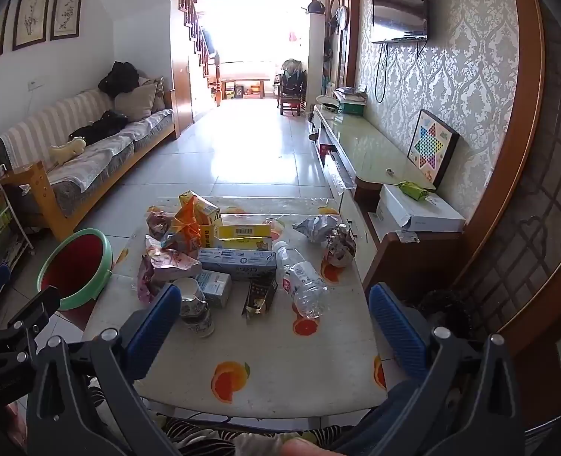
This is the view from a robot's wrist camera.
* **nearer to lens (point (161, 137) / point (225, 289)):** Point (225, 289).
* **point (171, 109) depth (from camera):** 2020 millimeters.
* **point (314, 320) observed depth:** 369 millimeters.
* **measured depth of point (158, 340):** 87 millimeters.
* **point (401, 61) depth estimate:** 991 millimeters.
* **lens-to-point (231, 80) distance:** 4067 millimeters.
